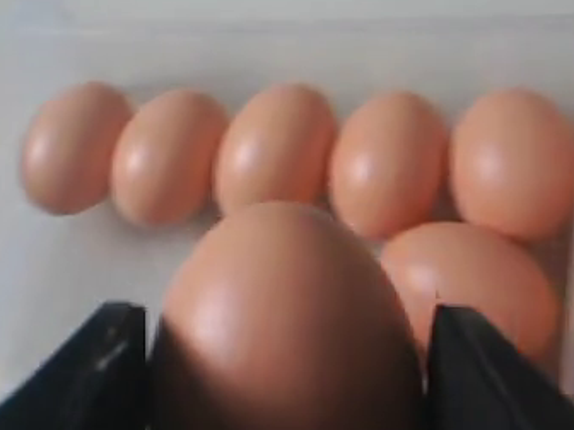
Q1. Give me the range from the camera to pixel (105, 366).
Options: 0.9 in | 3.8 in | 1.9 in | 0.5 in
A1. 3.8 in

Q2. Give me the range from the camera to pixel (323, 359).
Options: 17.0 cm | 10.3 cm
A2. 10.3 cm

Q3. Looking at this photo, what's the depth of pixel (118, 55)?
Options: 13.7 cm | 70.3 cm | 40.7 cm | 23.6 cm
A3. 40.7 cm

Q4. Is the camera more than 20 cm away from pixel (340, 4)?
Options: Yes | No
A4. Yes

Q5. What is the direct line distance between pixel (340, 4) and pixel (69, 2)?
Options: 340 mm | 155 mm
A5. 155 mm

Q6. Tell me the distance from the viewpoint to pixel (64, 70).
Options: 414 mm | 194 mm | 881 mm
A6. 414 mm

